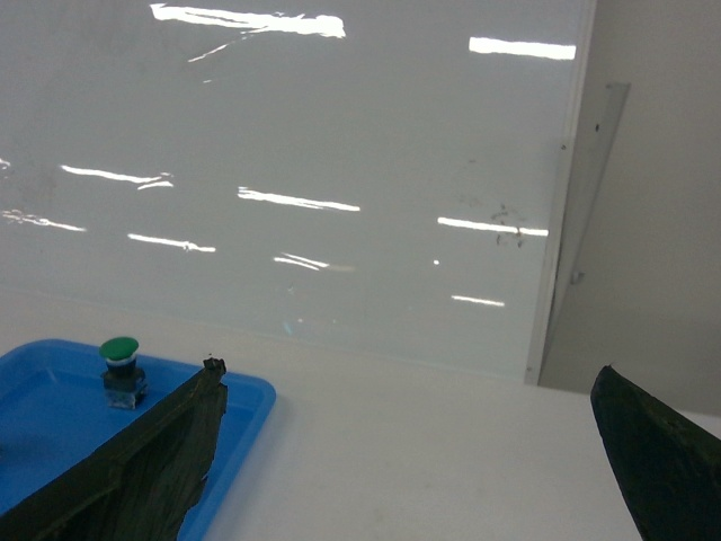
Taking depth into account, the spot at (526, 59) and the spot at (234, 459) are 0.61 meters apart.
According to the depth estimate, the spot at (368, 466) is 0.47 meters from the camera.
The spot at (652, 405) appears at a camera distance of 0.08 meters.
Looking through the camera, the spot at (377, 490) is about 0.44 meters away.
